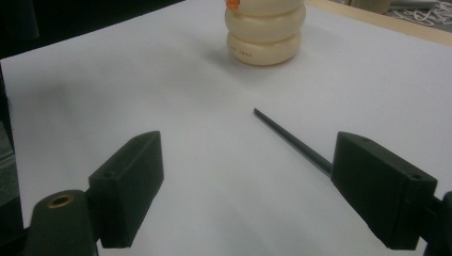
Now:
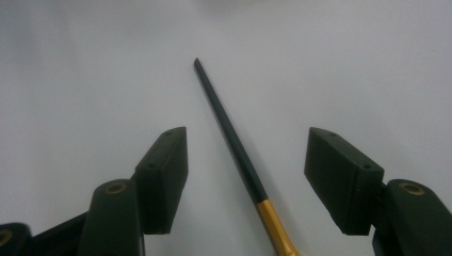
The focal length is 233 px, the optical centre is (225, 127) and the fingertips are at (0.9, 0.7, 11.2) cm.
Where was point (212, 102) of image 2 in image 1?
[279, 131]
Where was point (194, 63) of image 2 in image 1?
[254, 111]
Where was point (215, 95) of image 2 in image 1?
[280, 127]
